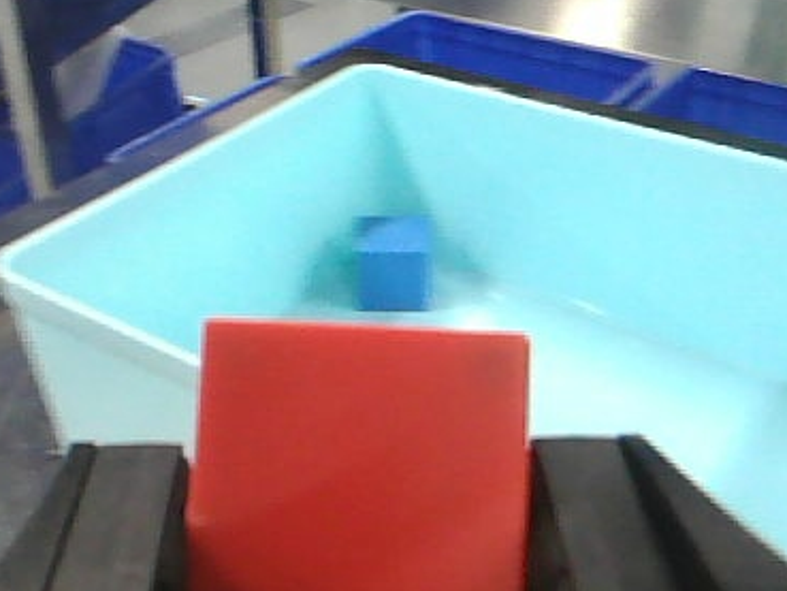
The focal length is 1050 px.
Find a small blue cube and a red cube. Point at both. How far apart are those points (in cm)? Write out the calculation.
Small blue cube: pixel (393, 261), depth: about 48.8 cm
Red cube: pixel (363, 493), depth: about 10.8 cm
Difference across the image: about 2.1 cm
Depth difference = 48.8 - 10.8 = 38.0 cm
Total distance = sqrt(difference across the image^2 + depth difference^2) = sqrt(2.1^2 + 38.0^2) = 38.1 cm
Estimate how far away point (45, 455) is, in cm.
43.1
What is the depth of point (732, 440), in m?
0.426
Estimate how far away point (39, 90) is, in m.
1.106
